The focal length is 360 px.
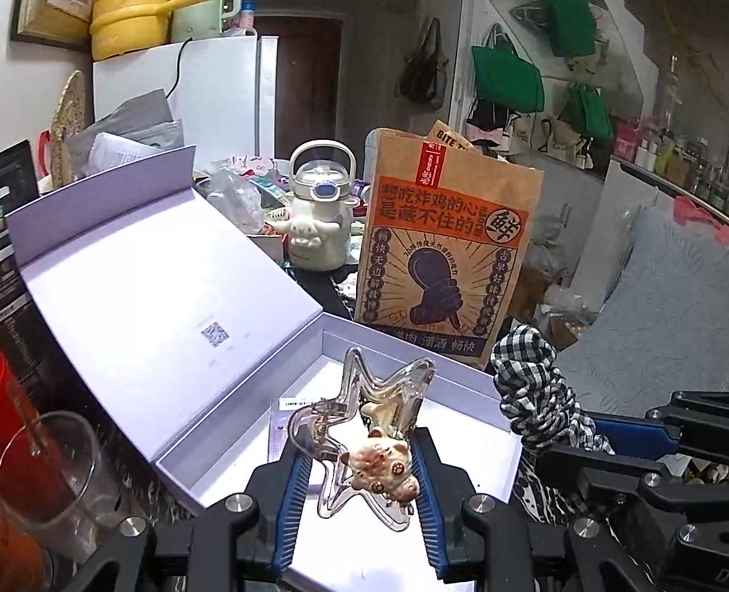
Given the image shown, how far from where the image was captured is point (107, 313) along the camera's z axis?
23.5 centimetres

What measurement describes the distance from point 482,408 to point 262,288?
0.24 meters

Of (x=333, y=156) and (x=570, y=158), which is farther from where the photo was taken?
(x=570, y=158)

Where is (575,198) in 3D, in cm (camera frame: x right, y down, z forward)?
(129.6, -64.6, 188.1)

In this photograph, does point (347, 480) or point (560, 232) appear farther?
point (560, 232)

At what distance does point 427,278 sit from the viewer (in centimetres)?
33.4

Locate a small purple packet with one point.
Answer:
(278, 436)

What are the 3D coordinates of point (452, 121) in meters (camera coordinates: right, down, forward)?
(0.479, -0.978, 1.764)

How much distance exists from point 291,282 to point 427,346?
6.12 inches

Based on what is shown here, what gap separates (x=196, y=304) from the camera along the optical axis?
287 mm

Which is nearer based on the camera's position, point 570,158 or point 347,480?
point 347,480

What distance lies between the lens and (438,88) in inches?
73.77

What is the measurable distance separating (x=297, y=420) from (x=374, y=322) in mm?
259

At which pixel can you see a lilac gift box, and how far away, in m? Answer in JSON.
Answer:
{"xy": [474, 383], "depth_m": 0.310}

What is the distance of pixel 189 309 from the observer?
28.0 centimetres

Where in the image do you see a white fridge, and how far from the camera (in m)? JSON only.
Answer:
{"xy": [218, 96], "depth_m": 0.792}

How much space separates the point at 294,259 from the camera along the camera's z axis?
53.8cm

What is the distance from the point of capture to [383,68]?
2486 mm

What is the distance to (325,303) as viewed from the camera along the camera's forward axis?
480 mm

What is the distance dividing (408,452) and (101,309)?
10.63 inches
